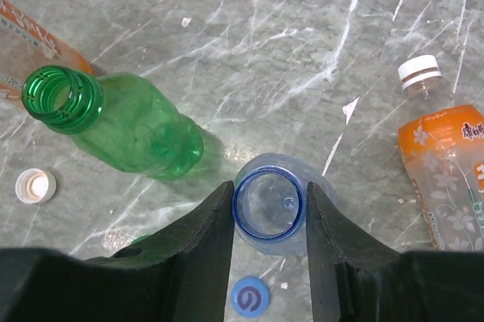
Q: In the camera view, which side of the white cap seen at (35, 183), right or left, faces toward the gripper?
A: Right
Q: To place a caption next to the white cap seen at (35, 183) inside the gap between the white cap seen at (35, 183) and the gripper, should it sit to the right or left of the white cap seen at (35, 183)?
A: Right
Q: If a second camera were placed far out along the first camera's view direction, facing back at it, which object would it see as closer, the green bottle seen at (115, 116) or the blue cap seen at (250, 293)?
A: The blue cap
Q: If the camera focused exactly on the blue cap seen at (250, 293), would the green bottle seen at (115, 116) be blurred because it lies behind the focus or in front of the focus?
A: In front of the focus
Q: Turn this photo 90° to the right: does the green bottle seen at (115, 116) end up below or above the blue cap seen at (250, 293)?
A: Above
Q: If the blue cap seen at (250, 293) were pushed toward the left edge of the photo, would it get horizontally farther from the green bottle seen at (115, 116)?
A: No
